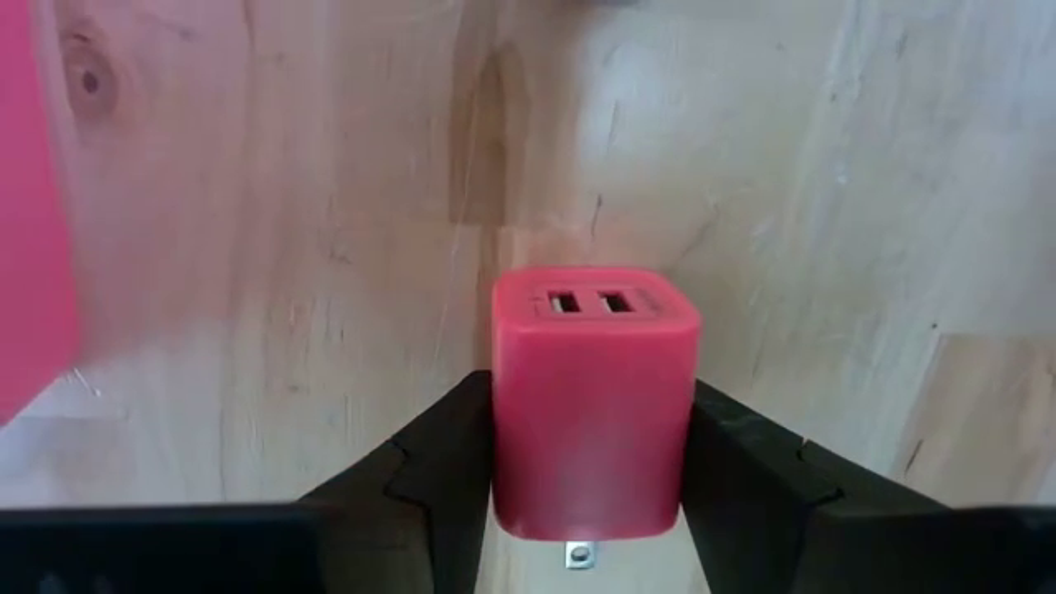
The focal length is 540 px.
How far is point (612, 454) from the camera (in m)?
0.086
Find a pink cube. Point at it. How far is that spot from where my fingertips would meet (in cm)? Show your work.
Where the fingertips would meet: at (581, 395), depth ≈ 11.0 cm
Pink cube: at (596, 411), depth ≈ 8.4 cm
Forward = object depth - fingertip depth = 8.4 - 11.0 = -2.6 cm
Right of the fingertips ≈ 0.0 cm
Down from the fingertips ≈ -0.2 cm
Straight-line distance = √(forward² + right² + down²) = √((-2.6)² + 0.0² + (-0.2)²) = 2.6 cm
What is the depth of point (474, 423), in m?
0.082
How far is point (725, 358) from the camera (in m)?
0.118
